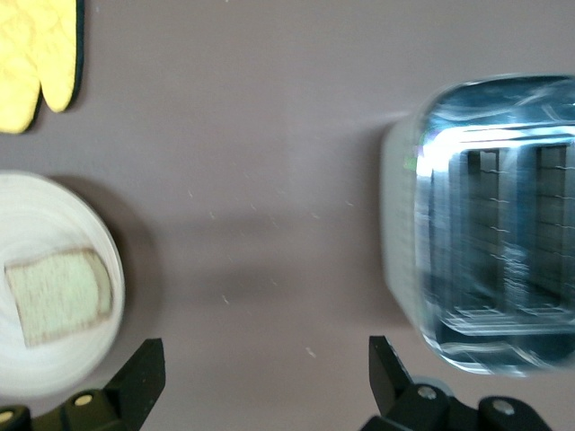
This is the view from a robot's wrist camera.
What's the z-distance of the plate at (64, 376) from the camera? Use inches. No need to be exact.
In camera coordinates, the plate at (64, 376) has a depth of 20 in.
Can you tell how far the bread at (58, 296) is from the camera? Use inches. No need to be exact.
The distance between the camera and the bread at (58, 296) comes out to 19 in.
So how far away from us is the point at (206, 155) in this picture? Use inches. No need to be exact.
The distance between the lens and the point at (206, 155) is 18 in.
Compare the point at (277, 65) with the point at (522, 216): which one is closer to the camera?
In the depth comparison of the point at (277, 65) and the point at (522, 216), the closer one is the point at (522, 216).
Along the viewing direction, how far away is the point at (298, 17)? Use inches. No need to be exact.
From the look of it, the point at (298, 17) is 17 in from the camera.
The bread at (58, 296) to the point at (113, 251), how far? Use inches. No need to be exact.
Straight-line distance, the bread at (58, 296) to the point at (113, 251): 5 in.
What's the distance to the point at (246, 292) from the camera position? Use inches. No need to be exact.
In camera coordinates, the point at (246, 292) has a depth of 19 in.
